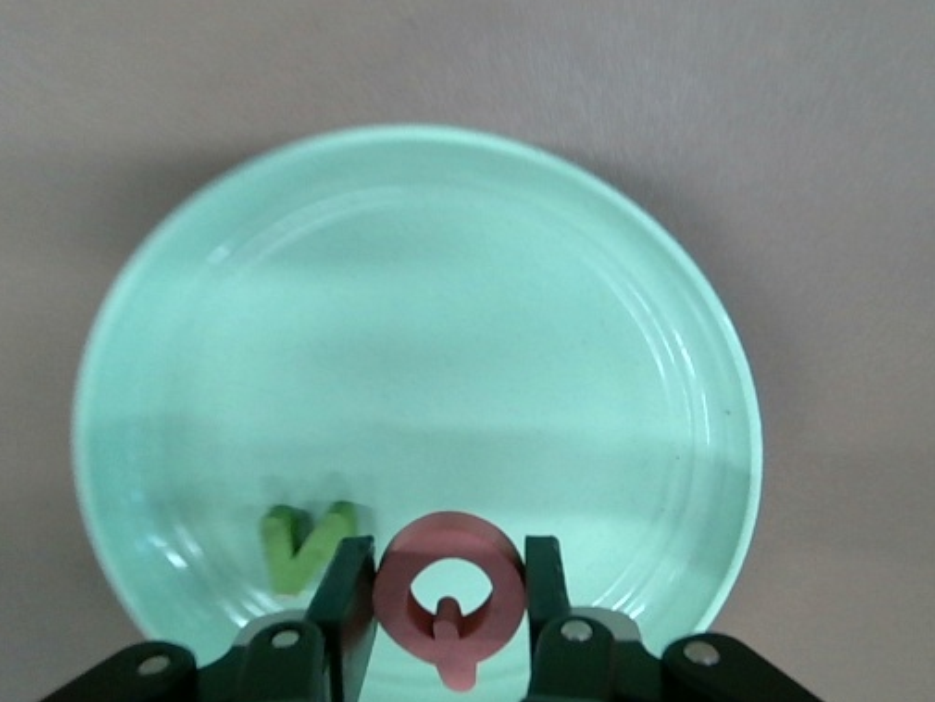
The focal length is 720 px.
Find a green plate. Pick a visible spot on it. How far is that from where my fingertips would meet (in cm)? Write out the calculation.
Where the fingertips would meet: at (447, 575), depth ≈ 16.4 cm
Green plate: at (406, 321), depth ≈ 21.8 cm
Ahead = object depth - fingertip depth = 21.8 - 16.4 = 5.4 cm
Right of the fingertips ≈ -1.6 cm
Down from the fingertips ≈ -5.8 cm
Total distance = sqrt(ahead^2 + right^2 + down^2) = sqrt(5.4^2 + (-1.6)^2 + (-5.8)^2) = 8.1 cm
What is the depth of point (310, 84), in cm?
20.7
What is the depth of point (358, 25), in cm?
20.3
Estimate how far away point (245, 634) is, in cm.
13.0
